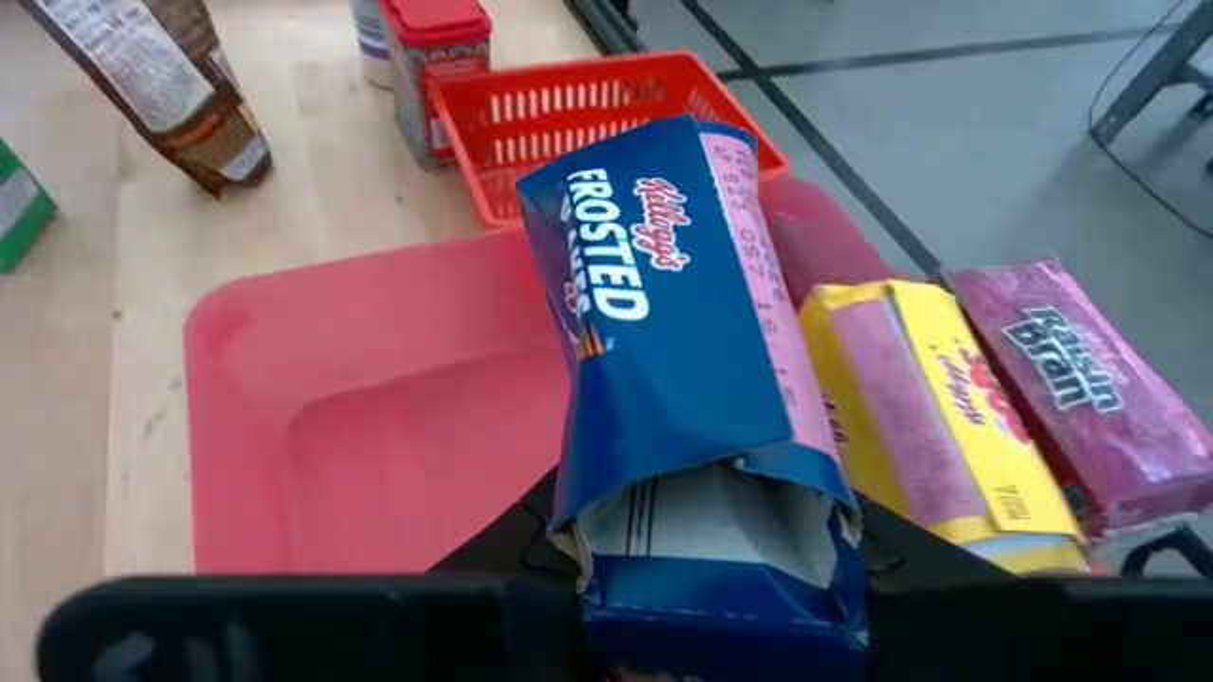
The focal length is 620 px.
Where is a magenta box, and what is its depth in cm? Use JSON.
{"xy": [1081, 379], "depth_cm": 13.9}
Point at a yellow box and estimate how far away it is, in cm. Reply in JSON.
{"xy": [941, 410], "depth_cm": 12.4}
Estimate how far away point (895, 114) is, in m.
2.057
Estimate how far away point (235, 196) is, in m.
0.319
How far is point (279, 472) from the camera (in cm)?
23.4
